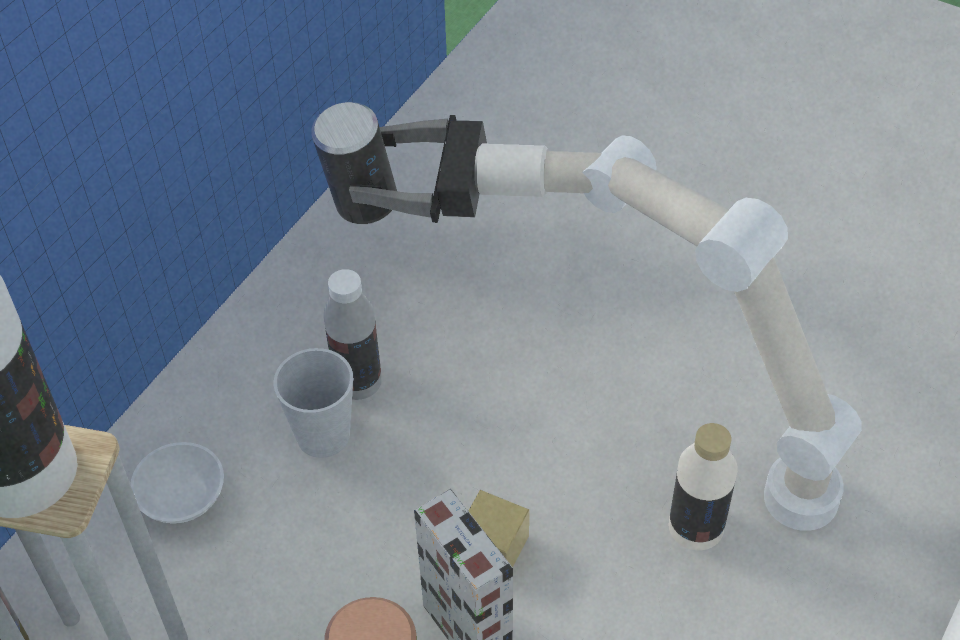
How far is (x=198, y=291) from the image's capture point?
201.1 centimetres

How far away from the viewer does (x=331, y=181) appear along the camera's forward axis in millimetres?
1469

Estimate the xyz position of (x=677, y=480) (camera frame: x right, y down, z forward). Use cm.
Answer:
(17.3, 14.1, 128.9)

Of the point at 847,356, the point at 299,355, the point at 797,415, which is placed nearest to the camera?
the point at 797,415

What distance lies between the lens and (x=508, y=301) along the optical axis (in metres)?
1.527

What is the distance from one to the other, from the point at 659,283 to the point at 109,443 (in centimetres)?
67.9

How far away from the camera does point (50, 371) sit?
178.2 cm

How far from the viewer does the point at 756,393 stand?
57.08 inches

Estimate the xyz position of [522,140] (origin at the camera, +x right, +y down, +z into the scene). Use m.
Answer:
(0.048, -0.204, 1.674)

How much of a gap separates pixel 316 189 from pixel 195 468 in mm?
863

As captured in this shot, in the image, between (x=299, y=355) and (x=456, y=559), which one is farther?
(x=299, y=355)

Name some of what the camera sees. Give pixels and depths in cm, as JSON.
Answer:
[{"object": "can", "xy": [352, 158], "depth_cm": 142.7}]

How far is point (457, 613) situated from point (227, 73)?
89.8 cm

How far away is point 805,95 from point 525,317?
0.466m

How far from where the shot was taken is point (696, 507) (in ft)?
4.220

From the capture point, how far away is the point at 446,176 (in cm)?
143.3

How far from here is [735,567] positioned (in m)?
1.331
